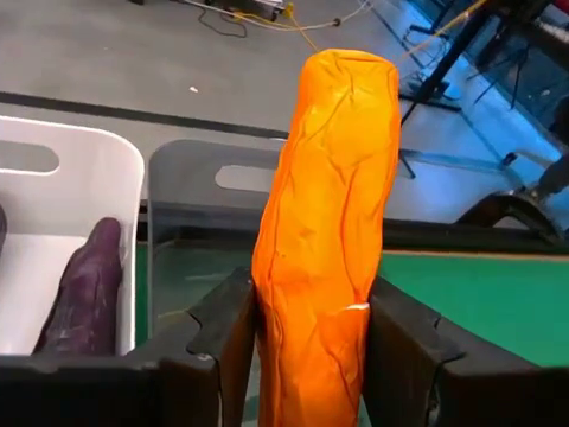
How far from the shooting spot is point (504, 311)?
1.117 feet

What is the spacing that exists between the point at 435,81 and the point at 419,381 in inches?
118.03

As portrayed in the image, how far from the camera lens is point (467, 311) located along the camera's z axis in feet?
1.05

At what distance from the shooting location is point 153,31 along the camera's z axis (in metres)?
2.01

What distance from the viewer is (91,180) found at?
0.19 m

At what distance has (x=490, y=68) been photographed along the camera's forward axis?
3236mm

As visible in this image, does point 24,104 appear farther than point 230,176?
Yes

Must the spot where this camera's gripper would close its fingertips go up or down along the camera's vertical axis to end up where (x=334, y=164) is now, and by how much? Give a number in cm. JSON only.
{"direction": "up", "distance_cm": 3.1}

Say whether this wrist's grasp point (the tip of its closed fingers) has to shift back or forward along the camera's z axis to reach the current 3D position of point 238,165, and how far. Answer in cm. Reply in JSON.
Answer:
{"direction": "forward", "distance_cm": 11.3}

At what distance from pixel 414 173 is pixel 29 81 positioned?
1.83 m

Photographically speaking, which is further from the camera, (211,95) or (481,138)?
(481,138)

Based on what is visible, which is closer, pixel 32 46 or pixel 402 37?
pixel 32 46

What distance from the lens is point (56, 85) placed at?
1.46 meters

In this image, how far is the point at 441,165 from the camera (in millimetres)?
2270

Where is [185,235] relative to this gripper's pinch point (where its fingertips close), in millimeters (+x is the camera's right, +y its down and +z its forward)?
(-64, -6, 129)

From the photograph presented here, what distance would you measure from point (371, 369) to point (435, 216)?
6.386ft

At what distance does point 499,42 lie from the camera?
10.194 ft

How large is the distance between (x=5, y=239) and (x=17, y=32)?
1881 mm

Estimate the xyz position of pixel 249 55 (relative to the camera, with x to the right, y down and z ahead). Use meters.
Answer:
(-0.211, -0.933, 2.260)

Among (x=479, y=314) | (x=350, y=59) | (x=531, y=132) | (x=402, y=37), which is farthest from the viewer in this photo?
(x=402, y=37)

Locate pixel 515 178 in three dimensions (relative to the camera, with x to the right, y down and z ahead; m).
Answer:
(1.415, -0.215, 2.479)

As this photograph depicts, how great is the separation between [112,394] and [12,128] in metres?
0.18

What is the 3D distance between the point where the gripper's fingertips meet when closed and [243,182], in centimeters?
12.9

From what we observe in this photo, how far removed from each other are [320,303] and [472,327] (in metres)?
0.28

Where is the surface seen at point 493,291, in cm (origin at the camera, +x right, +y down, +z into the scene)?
(18.4, 6.9, 35.3)

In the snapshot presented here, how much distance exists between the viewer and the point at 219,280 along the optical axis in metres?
0.24

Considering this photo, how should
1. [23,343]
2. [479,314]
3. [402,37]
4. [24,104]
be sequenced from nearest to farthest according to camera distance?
[23,343], [479,314], [24,104], [402,37]
